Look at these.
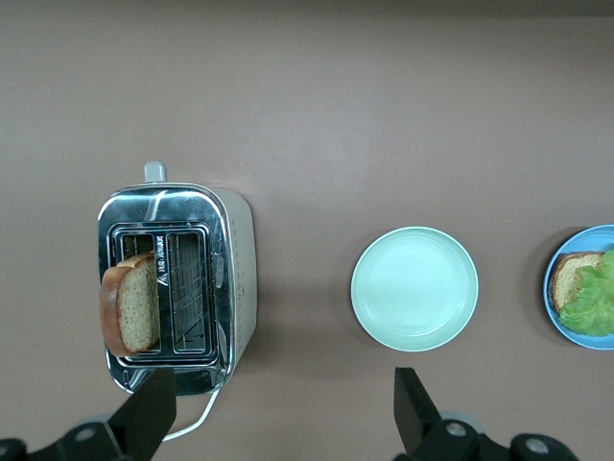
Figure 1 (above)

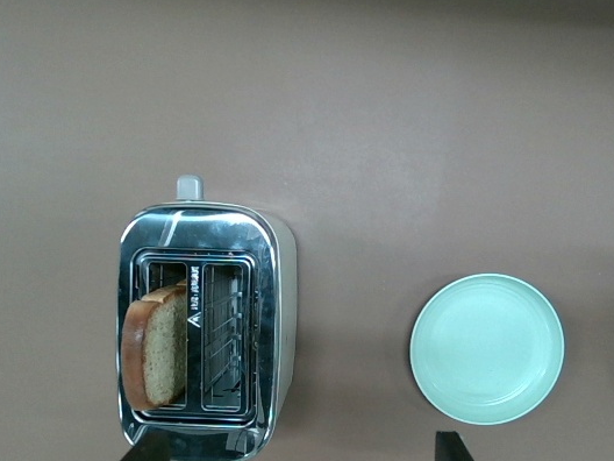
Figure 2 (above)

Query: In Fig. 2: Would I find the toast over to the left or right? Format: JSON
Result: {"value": "left"}
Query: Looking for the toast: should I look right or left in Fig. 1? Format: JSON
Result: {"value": "right"}
